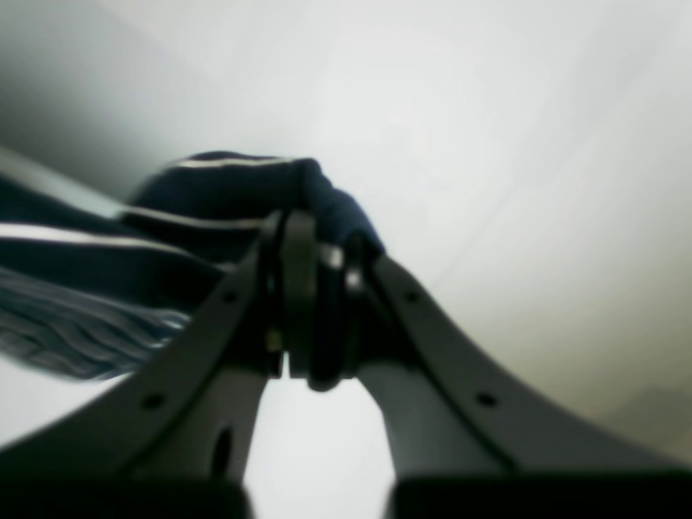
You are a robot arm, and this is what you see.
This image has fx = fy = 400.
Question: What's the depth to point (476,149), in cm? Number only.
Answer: 55.0

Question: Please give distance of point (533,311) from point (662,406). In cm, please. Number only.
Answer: 45.2

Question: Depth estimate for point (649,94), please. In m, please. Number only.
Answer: 0.497

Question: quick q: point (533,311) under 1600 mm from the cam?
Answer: Yes

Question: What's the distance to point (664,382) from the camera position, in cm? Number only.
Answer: 86.6

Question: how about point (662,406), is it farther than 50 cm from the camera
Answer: Yes

